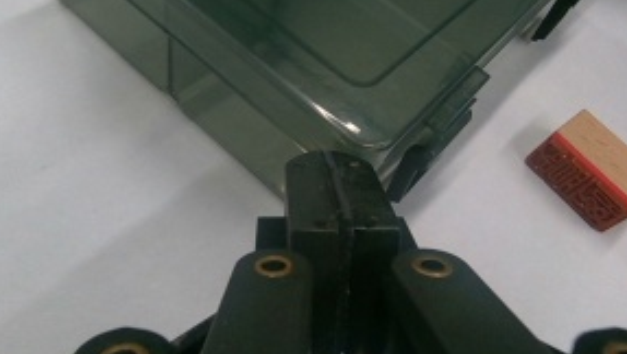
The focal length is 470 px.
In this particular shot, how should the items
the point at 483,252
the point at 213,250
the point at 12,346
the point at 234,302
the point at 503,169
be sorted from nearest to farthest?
the point at 234,302 → the point at 12,346 → the point at 213,250 → the point at 483,252 → the point at 503,169

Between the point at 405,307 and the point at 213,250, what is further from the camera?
the point at 213,250

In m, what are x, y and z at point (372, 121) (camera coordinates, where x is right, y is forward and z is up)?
(0.013, 0.107, 0.012)

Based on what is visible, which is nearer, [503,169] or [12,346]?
[12,346]

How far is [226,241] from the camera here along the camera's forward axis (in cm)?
12.9

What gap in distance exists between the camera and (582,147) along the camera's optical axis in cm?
16.4

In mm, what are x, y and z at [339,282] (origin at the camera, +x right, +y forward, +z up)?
(4, 80, -18)

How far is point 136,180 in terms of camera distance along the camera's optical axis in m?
0.132

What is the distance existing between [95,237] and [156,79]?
2.13 inches

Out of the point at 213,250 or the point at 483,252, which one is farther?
the point at 483,252

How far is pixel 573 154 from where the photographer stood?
16.2cm

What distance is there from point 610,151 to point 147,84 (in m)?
0.156

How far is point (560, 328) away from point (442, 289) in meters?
0.095

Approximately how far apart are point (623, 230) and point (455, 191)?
6.2cm

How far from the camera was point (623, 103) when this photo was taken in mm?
208

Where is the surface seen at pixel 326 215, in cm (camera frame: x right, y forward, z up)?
(0.2, 8.2, -0.7)

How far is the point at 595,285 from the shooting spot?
155mm

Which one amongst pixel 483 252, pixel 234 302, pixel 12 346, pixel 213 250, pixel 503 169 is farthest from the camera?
pixel 503 169

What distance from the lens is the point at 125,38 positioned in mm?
143

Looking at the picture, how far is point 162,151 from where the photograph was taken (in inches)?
5.47

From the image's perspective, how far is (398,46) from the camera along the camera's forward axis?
126 mm

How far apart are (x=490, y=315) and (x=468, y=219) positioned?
0.311 feet

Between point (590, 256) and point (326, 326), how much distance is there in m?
0.117
